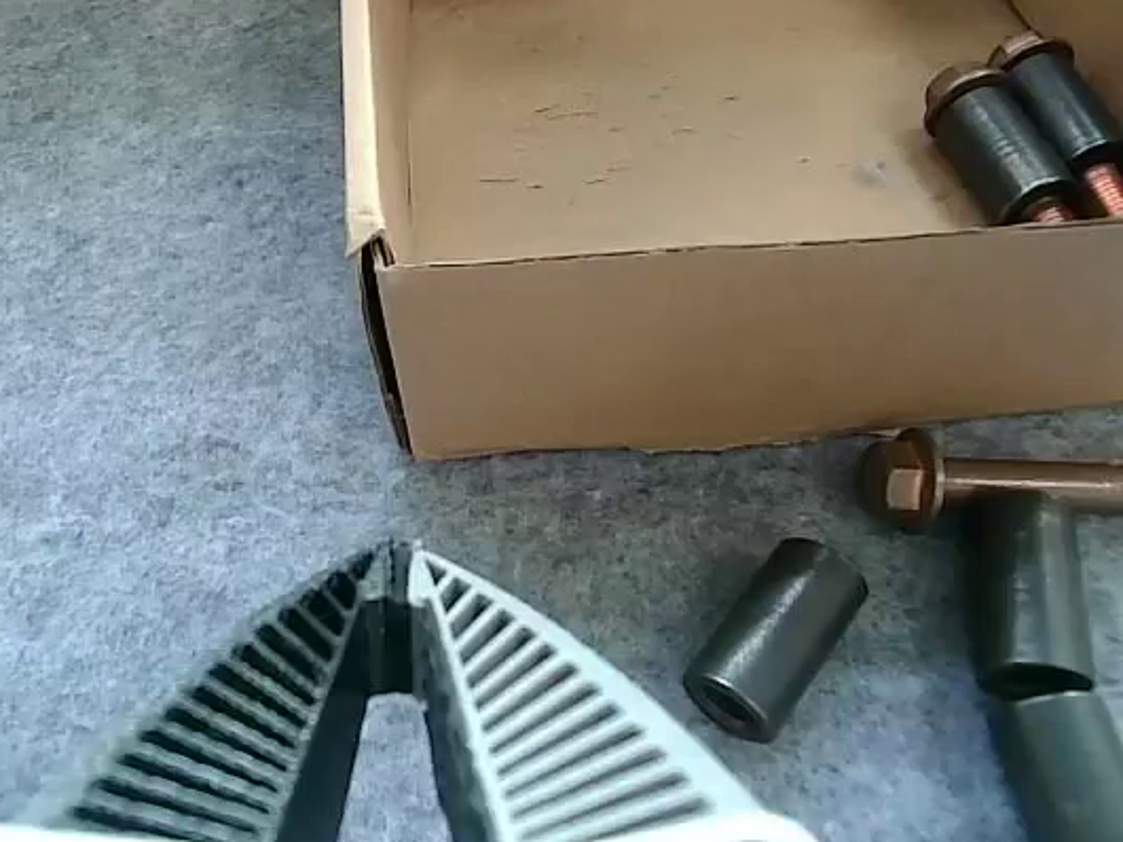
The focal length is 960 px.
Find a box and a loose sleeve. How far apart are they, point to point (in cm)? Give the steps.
Box: at (679, 341), depth ~ 17.3 cm
Loose sleeve: at (779, 639), depth ~ 16.7 cm
Offset in the image plane ~ 5.4 cm
Depth offset = 17.3 - 16.7 = 0.6 cm
Total distance = sqrt(offset in the image plane**2 + depth offset**2) = sqrt(5.4**2 + 0.6**2) = 5.4 cm
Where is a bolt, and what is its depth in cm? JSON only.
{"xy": [997, 477], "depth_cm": 18.6}
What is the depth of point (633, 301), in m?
0.16
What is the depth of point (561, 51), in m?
0.28
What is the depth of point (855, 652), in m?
0.18
